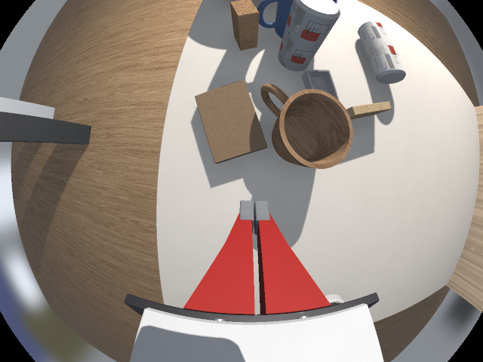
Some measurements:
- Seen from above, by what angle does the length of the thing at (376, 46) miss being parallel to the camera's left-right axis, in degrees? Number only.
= 83
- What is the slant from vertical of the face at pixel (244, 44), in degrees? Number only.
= 0
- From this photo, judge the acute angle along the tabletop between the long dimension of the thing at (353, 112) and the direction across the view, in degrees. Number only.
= 17
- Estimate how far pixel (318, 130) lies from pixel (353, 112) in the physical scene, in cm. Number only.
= 6.1
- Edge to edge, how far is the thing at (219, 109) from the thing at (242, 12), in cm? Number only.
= 7.2
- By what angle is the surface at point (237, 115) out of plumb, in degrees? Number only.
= 90
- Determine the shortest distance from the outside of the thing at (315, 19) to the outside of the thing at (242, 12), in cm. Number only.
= 3.7
